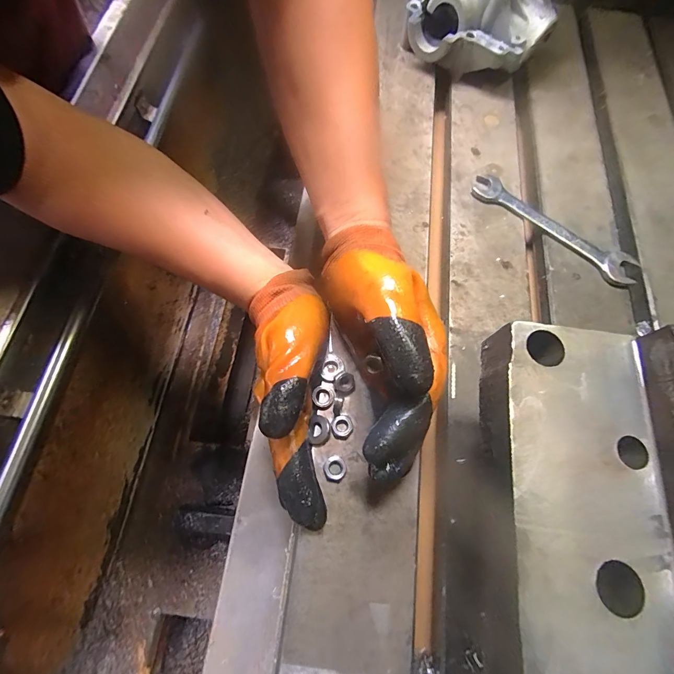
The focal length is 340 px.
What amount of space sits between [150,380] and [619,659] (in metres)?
0.80

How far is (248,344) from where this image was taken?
104.0 cm

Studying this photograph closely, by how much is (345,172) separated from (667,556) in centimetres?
27.0

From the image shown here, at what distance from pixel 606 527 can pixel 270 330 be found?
20.6 cm

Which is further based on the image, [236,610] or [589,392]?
[236,610]

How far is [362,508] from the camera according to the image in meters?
0.25

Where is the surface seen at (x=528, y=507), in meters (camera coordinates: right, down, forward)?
(0.083, 0.074, 0.145)

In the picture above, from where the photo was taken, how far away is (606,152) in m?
0.40

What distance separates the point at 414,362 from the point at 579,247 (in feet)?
0.91

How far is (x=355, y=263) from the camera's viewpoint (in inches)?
8.41

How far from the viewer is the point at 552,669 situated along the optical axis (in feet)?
0.41

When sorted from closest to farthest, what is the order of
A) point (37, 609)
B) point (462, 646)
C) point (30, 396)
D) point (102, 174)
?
1. point (462, 646)
2. point (102, 174)
3. point (30, 396)
4. point (37, 609)

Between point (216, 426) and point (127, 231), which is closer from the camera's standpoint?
point (127, 231)

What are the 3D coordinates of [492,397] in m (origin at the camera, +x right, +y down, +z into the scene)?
(0.083, 0.033, 0.179)

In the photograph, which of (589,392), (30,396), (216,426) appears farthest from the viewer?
(216,426)

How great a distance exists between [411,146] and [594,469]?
368mm

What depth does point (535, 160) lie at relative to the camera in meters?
0.39

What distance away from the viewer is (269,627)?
0.939 ft

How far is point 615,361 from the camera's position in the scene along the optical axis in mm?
170

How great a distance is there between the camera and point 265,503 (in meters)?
0.33

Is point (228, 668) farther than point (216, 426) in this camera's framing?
No

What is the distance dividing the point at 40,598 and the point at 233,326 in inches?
23.74

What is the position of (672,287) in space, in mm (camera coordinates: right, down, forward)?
(334, -50, 333)
